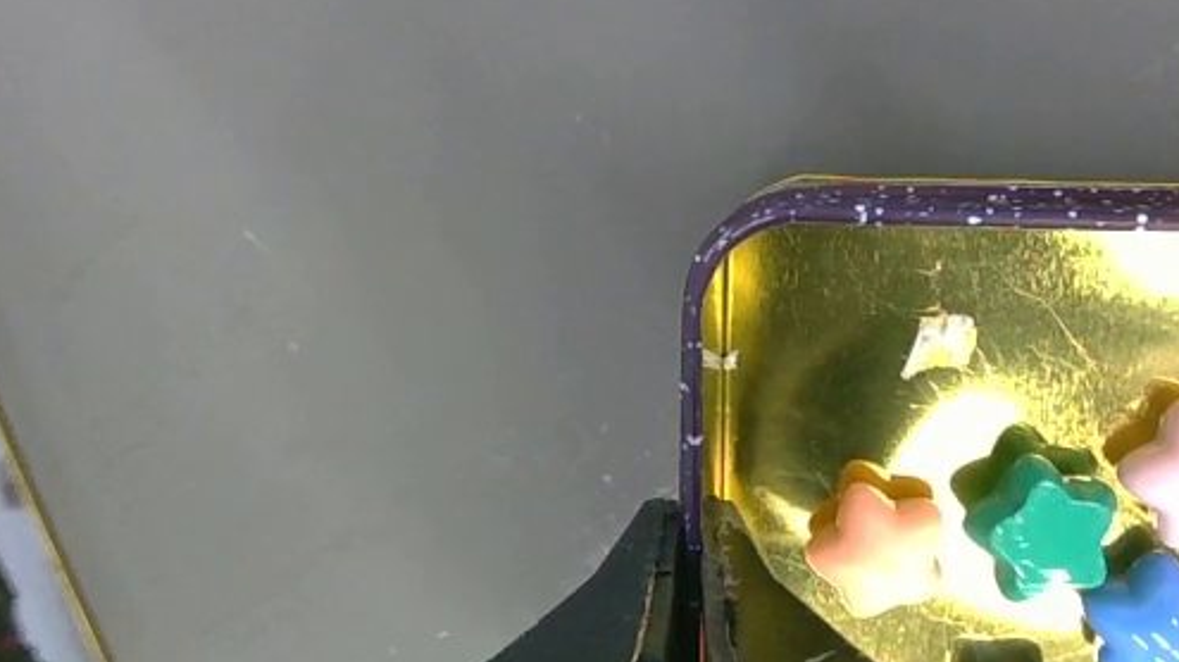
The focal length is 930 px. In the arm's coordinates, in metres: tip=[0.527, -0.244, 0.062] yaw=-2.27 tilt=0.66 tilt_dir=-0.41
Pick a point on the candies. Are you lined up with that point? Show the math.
Candies: pixel (1044, 517)
Going straight down, the gripper lands at: (714, 485)
Offset right in the image ≈ 0.056 m
Offset up in the image ≈ 0.000 m
Image right, in the arm's axes = (cos(yaw), sin(yaw)) = (cos(-2.27), sin(-2.27)) = (-0.644, -0.765)
Image up, in the arm's axes = (-sin(yaw), cos(yaw)) = (0.765, -0.644)
Move = offset right × image right + offset up × image up = 0.056 × (-0.644, -0.765) + 0.000 × (0.765, -0.644) = (-0.036, -0.043) m
New position = tip + move = (0.527, -0.244) + (-0.036, -0.043) = (0.491, -0.287) m
Distance to move = √((-0.036)² + (-0.043)²) = 0.056 m
Lined up (within 0.02 m)? 0.056 ≥ 0.02, so no
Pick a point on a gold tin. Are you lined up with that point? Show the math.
Gold tin: pixel (827, 329)
Going straight down, the gripper lands at: (714, 485)
Offset right in the image ≈ 0.020 m
Offset up in the image ≈ 0.030 m
Image right, in the arm's axes = (cos(yaw), sin(yaw)) = (cos(-2.27), sin(-2.27)) = (-0.644, -0.765)
Image up, in the arm's axes = (-sin(yaw), cos(yaw)) = (0.765, -0.644)
Move = offset right × image right + offset up × image up = 0.020 × (-0.644, -0.765) + 0.030 × (0.765, -0.644) = (0.010, -0.035) m
New position = tip + move = (0.527, -0.244) + (0.010, -0.035) = (0.537, -0.279) m
Distance to move = √(0.010² + (-0.035)²) = 0.036 m
Lined up (within 0.02 m)? 0.036 ≥ 0.02, so no
